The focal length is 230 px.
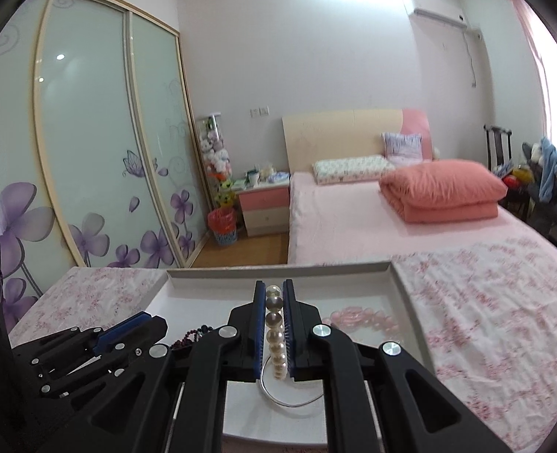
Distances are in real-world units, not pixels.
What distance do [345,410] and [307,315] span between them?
49mm

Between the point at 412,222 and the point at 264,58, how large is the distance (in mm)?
1881

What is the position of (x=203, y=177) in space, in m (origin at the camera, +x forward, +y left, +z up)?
(2.177, 0.753, 0.493)

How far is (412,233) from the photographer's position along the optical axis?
2.973ft

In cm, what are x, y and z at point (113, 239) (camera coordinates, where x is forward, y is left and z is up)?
(100.6, 90.6, -6.7)

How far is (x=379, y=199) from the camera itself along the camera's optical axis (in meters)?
1.287

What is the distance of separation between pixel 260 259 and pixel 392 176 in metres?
1.103

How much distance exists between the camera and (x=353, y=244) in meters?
0.927

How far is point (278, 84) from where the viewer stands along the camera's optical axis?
71.41 inches

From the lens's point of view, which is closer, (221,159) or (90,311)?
(90,311)

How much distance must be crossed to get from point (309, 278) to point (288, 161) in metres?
1.876

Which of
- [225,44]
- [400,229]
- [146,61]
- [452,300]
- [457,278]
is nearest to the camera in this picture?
[452,300]

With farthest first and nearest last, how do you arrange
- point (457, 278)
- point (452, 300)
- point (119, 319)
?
point (119, 319), point (457, 278), point (452, 300)

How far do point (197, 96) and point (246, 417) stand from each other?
239.7cm

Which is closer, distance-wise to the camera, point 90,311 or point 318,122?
point 90,311

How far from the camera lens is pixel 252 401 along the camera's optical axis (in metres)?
0.156

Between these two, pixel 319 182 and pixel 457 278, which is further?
pixel 319 182

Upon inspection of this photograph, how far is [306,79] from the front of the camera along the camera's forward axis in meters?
1.772

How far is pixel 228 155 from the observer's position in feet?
6.968

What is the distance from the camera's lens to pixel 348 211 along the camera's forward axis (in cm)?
121.7

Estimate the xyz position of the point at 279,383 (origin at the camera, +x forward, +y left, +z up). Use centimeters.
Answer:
(17.1, -0.1, -14.2)

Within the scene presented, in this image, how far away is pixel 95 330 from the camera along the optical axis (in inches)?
4.51

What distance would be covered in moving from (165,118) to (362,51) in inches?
74.77
